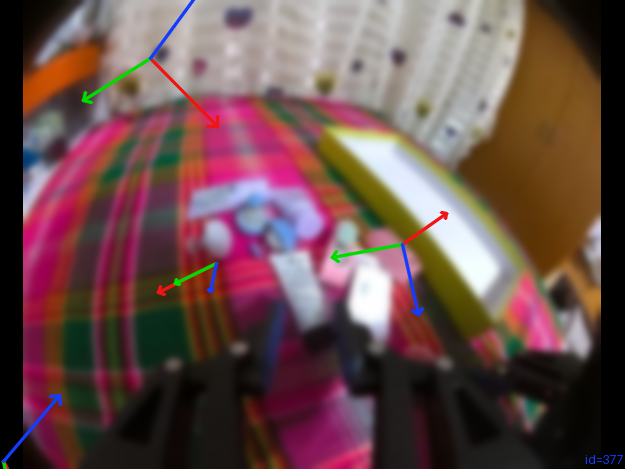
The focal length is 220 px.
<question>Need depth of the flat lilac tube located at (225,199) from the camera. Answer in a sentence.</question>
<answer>In this image, the depth of the flat lilac tube located at (225,199) is roughly 0.163 m.</answer>
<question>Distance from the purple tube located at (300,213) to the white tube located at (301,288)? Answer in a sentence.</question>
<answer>The distance of the white tube located at (301,288) from the purple tube located at (300,213) is about 0.056 m.</answer>
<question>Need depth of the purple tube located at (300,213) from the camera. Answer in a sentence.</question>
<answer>Seen from the camera, the purple tube located at (300,213) lies at a depth of 0.158 m.</answer>
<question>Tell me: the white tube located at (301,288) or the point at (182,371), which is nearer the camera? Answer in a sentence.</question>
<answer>Comparing the white tube located at (301,288) and the point at (182,371), the smaller distance from the camera belongs to the point at (182,371).</answer>
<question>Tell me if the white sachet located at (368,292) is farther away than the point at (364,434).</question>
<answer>yep</answer>
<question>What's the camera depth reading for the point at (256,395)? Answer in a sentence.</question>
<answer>The point at (256,395) lies at roughly 0.066 m from the camera.</answer>
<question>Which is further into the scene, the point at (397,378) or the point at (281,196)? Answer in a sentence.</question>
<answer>Comparing the point at (397,378) with the point at (281,196), the object at greater depth is the point at (281,196).</answer>
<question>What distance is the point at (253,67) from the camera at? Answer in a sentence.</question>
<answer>The range from the camera to the point at (253,67) is 0.389 m.</answer>
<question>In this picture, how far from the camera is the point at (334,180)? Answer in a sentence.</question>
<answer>Along the camera's viewing axis, the point at (334,180) is 0.240 m out.</answer>
